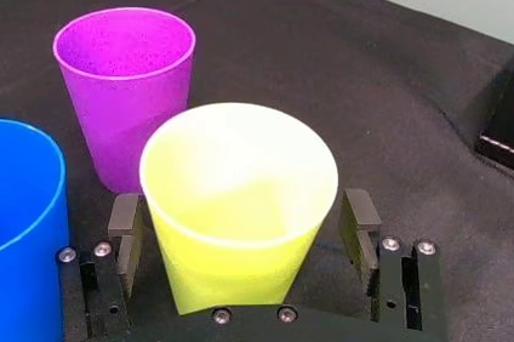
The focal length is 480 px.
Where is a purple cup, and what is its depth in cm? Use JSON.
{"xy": [124, 60], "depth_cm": 25.3}
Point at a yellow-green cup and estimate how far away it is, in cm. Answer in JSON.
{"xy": [239, 178], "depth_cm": 19.3}
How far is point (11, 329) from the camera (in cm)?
15.4
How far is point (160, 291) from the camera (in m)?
0.21
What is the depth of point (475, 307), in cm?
20.6
